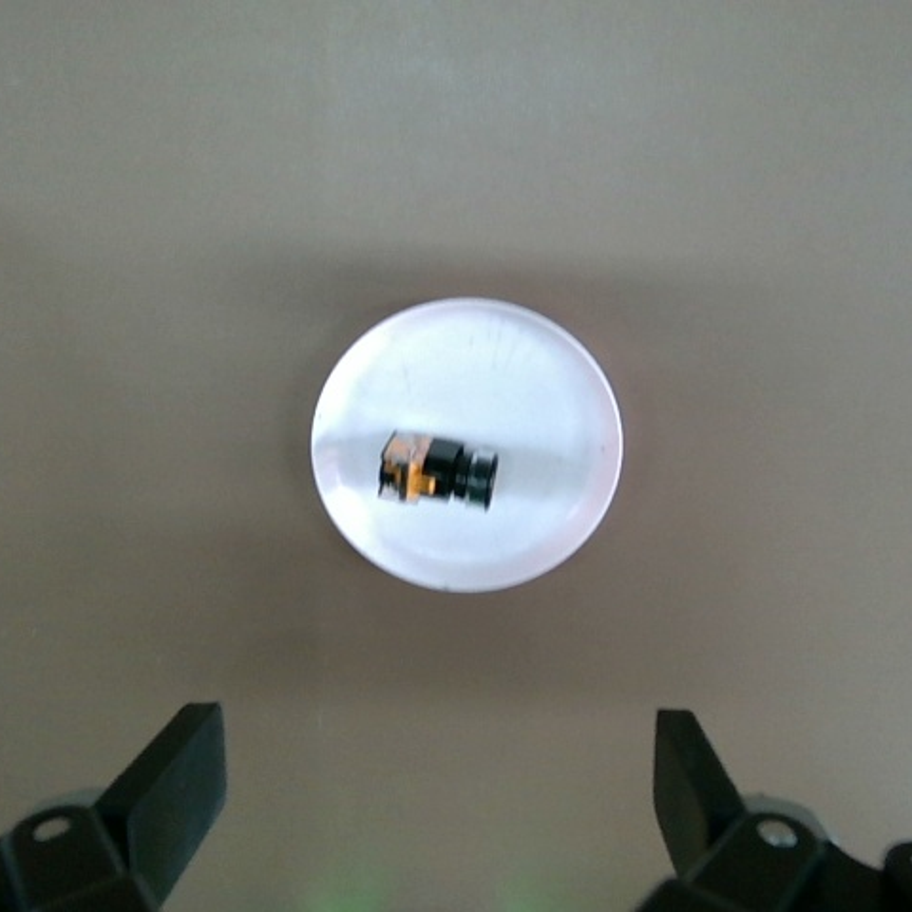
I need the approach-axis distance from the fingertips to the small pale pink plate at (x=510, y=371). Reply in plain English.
I'd say 11.2 in.
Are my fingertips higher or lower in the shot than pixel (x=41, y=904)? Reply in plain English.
The fingertips are higher in the shot.
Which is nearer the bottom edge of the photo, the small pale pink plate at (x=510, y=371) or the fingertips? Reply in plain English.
The fingertips are closer to the bottom edge than the small pale pink plate at (x=510, y=371).
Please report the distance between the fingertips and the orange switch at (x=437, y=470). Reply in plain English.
That's about 10.4 in.
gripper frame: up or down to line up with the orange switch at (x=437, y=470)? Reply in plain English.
To aim directly at the orange switch at (x=437, y=470), the end effector must shift, in its own frame, up.
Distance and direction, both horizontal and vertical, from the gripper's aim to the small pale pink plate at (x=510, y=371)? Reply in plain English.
0.9 in to the right and 3.1 in up should do it.
